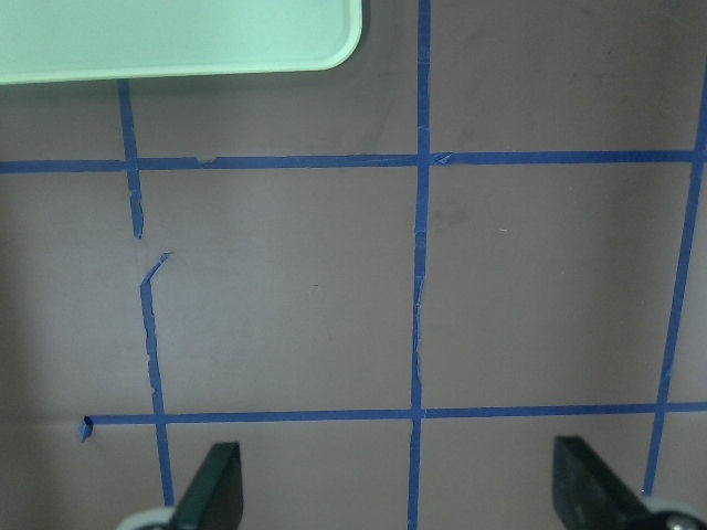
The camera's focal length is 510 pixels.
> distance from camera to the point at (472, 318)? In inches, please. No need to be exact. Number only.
18
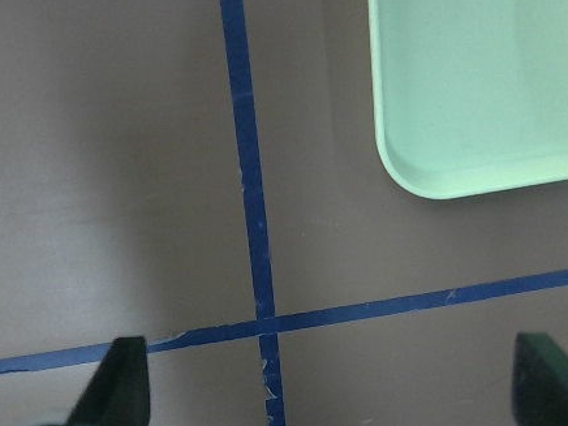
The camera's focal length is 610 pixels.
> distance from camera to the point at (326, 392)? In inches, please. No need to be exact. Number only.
13
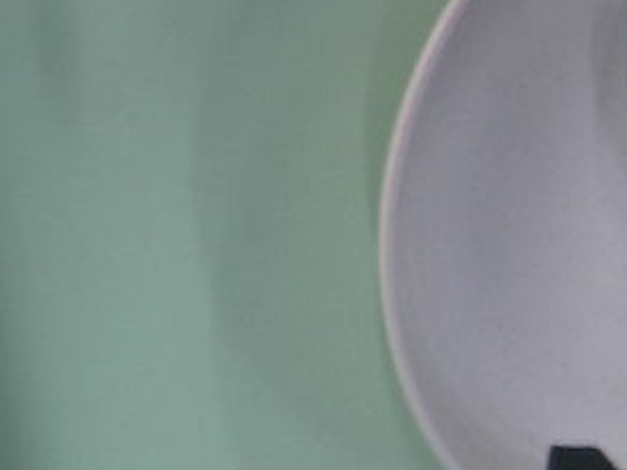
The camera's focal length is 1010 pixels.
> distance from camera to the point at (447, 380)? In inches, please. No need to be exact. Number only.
10
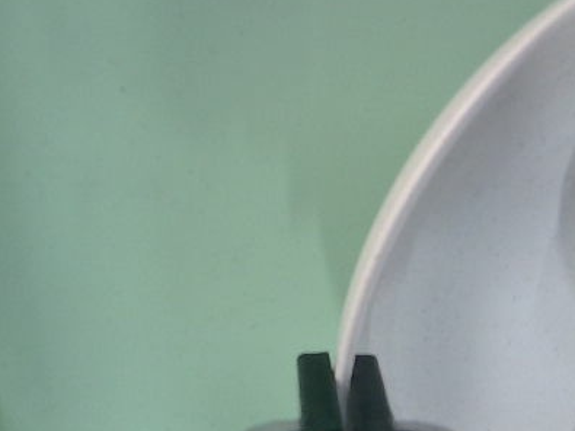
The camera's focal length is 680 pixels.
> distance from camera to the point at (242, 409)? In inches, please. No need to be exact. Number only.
8
